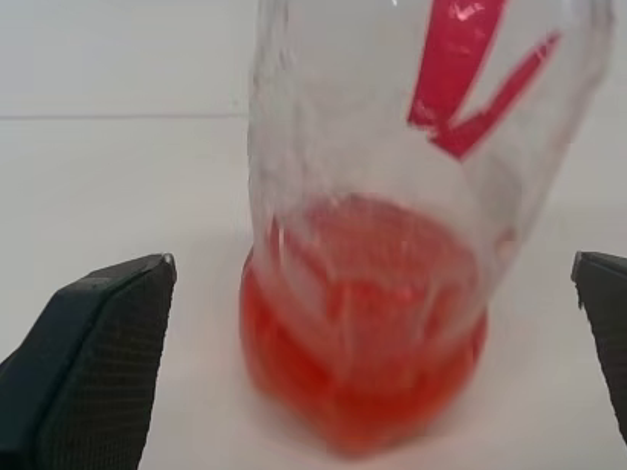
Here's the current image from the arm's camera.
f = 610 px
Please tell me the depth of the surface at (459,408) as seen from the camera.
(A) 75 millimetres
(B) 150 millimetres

(B)

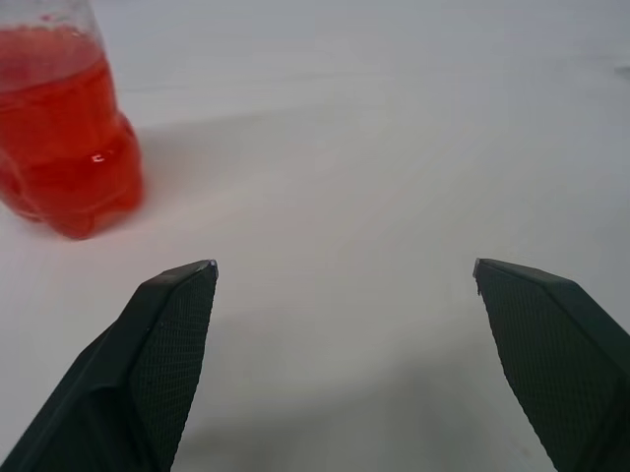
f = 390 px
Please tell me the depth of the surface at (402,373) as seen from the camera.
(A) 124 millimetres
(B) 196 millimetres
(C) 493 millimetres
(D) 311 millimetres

(A)

